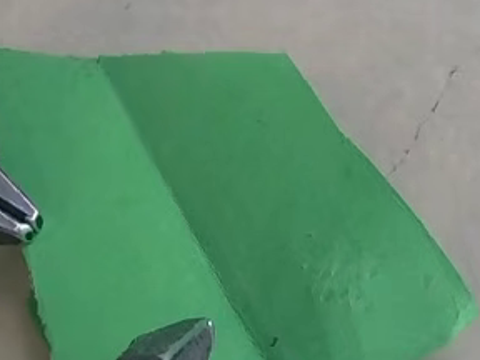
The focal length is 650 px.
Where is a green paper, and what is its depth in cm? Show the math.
Position in the image: (199, 187)
Edge pixels: (46, 335), (324, 111)
Size in pixels = sqrt((324 - 46)**2 + (335 - 111)**2) = 357 px
Real size ~ 7.7 cm
Distance from the camera = focal length * real size / size in pixels = 650 * 7.7 / 357 = 14.0 cm
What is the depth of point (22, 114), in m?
0.158
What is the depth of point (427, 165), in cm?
13.7
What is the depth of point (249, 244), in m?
0.134
